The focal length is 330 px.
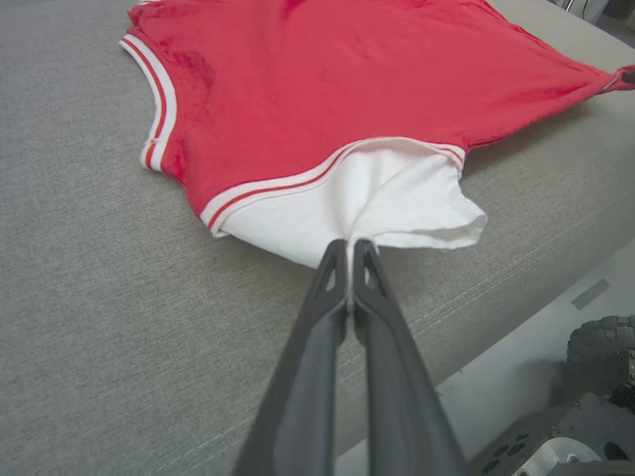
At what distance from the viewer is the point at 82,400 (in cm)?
15.5

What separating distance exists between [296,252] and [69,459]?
13.7cm

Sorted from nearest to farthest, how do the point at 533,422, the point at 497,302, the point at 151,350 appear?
1. the point at 151,350
2. the point at 497,302
3. the point at 533,422

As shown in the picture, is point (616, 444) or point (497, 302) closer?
point (497, 302)

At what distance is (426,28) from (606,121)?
8.64 inches

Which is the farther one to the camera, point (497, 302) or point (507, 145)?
point (507, 145)

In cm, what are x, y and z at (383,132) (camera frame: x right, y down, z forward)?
(5.1, -8.1, 24.1)

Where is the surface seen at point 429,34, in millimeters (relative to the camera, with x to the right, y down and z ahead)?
(122, -223, 333)

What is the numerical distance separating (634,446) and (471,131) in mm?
447

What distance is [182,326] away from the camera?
0.570 ft

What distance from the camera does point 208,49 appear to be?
0.27 meters

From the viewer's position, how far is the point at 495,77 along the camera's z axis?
29.9 centimetres

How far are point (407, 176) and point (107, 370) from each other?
0.17 metres

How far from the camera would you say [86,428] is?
15.1 centimetres

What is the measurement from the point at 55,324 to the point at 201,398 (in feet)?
0.27

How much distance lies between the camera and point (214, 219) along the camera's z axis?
0.16m

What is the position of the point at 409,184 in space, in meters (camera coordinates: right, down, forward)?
(0.046, -0.027, 0.157)

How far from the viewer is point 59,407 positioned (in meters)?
0.15

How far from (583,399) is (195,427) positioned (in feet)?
1.59

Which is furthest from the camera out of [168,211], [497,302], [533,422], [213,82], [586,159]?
[533,422]

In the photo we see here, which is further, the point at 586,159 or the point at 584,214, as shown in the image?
the point at 586,159

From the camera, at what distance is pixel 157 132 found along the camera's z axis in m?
0.22

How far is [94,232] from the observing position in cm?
18.8
